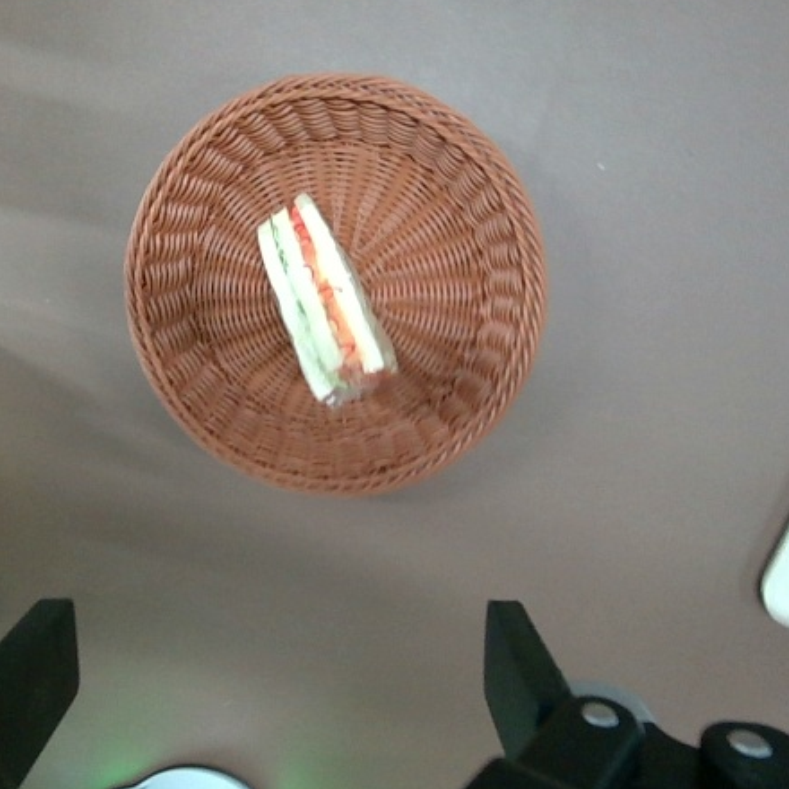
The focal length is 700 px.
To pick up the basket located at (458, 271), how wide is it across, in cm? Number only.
29.0

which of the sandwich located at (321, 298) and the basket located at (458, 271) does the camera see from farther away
basket

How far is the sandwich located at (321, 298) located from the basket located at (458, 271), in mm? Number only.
124

